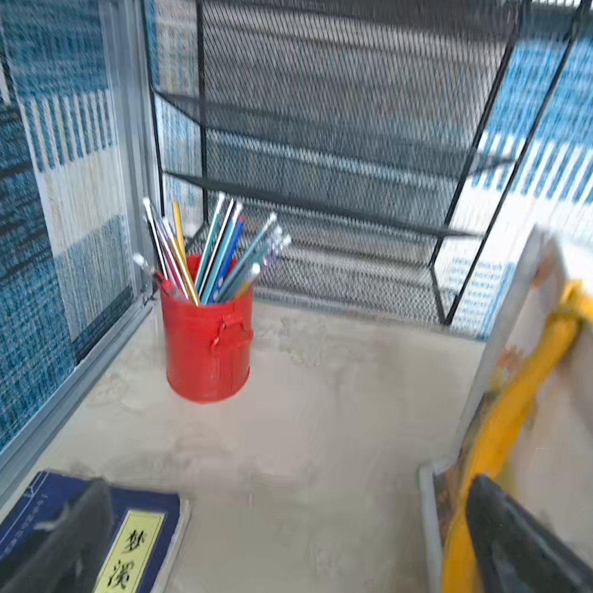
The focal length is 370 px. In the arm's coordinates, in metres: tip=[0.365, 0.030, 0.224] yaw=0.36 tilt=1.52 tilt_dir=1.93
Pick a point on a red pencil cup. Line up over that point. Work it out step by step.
Red pencil cup: pixel (208, 350)
Spot straight below the gripper: below the picture
Offset right in the picture ≈ -0.063 m
Offset up in the picture ≈ 0.218 m
Picture right, in the arm's axes = (cos(yaw), sin(yaw)) = (cos(0.36), sin(0.36)) = (0.936, 0.352)
Picture up, in the arm's axes = (-sin(yaw), cos(yaw)) = (-0.352, 0.936)
Move = offset right × picture right + offset up × picture up = -0.063 × (0.936, 0.352) + 0.218 × (-0.352, 0.936) = (-0.136, 0.182) m
Goal = tip + move = (0.365, 0.030) + (-0.136, 0.182) = (0.229, 0.212) m
Distance to move = √((-0.136)² + 0.182²) = 0.227 m
Lined up to begin with (within 0.02 m)? 0.227 ≥ 0.02, so no
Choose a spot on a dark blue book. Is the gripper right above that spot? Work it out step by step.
Dark blue book: pixel (122, 538)
Spot straight below the gripper: below the picture
Offset right in the picture ≈ -0.098 m
Offset up in the picture ≈ 0.085 m
Picture right, in the arm's axes = (cos(yaw), sin(yaw)) = (cos(0.36), sin(0.36)) = (0.936, 0.352)
Picture up, in the arm's axes = (-sin(yaw), cos(yaw)) = (-0.352, 0.936)
Move = offset right × picture right + offset up × picture up = -0.098 × (0.936, 0.352) + 0.085 × (-0.352, 0.936) = (-0.122, 0.045) m
Goal = tip + move = (0.365, 0.030) + (-0.122, 0.045) = (0.243, 0.075) m
Distance to move = √((-0.122)² + 0.045²) = 0.130 m
Lined up (within 0.02 m)? 0.130 ≥ 0.02, so no
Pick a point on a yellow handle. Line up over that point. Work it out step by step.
Yellow handle: pixel (506, 430)
Spot straight below the gripper: below the picture
Offset right in the picture ≈ 0.107 m
Offset up in the picture ≈ 0.061 m
Picture right, in the arm's axes = (cos(yaw), sin(yaw)) = (cos(0.36), sin(0.36)) = (0.936, 0.352)
Picture up, in the arm's axes = (-sin(yaw), cos(yaw)) = (-0.352, 0.936)
Move = offset right × picture right + offset up × picture up = 0.107 × (0.936, 0.352) + 0.061 × (-0.352, 0.936) = (0.079, 0.095) m
Goal = tip + move = (0.365, 0.030) + (0.079, 0.095) = (0.444, 0.125) m
Distance to move = √(0.079² + 0.095²) = 0.124 m
Lined up to begin with (within 0.02 m)? 0.124 ≥ 0.02, so no
